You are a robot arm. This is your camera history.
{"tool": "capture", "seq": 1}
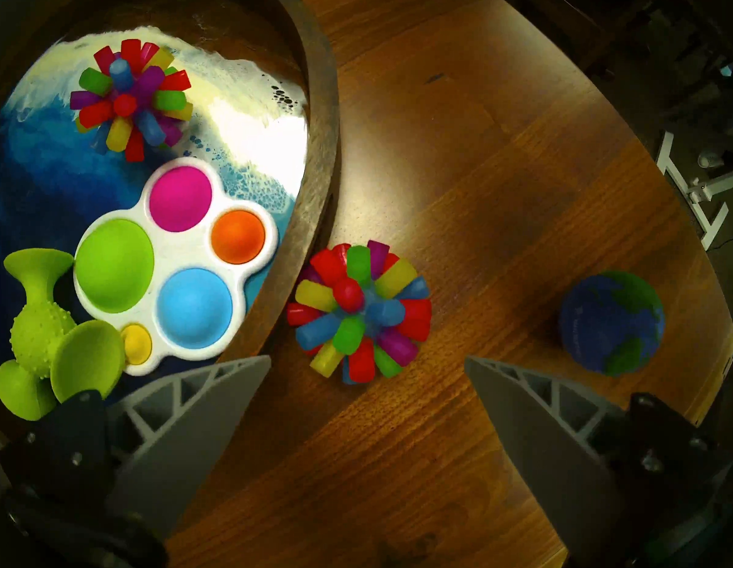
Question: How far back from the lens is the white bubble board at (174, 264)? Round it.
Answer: 0.17 m

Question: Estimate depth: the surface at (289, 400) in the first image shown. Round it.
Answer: 0.19 m

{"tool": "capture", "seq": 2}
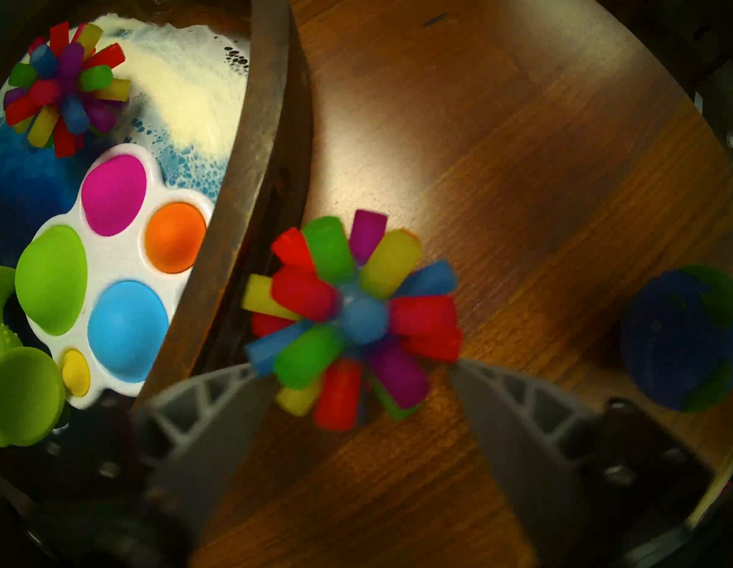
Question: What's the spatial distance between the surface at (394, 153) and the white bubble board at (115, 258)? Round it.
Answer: 0.15 m

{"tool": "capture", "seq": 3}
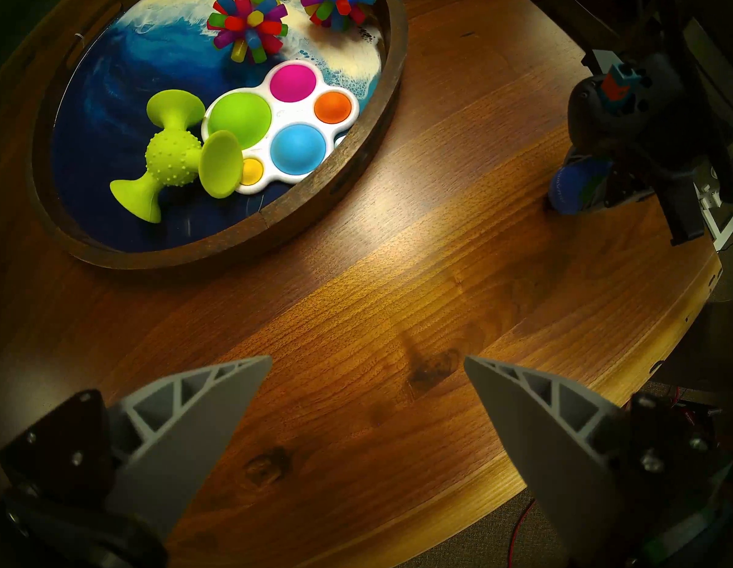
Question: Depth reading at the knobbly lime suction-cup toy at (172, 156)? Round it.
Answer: 0.20 m

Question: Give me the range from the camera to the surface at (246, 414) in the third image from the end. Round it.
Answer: 0.19 m

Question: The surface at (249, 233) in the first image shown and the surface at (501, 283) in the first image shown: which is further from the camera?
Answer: The surface at (501, 283) in the first image shown

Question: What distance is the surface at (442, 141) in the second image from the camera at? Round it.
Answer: 0.15 m

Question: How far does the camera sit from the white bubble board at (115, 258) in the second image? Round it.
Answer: 0.13 m

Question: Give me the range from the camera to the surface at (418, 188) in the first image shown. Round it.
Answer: 0.20 m

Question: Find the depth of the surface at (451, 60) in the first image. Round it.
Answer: 0.21 m

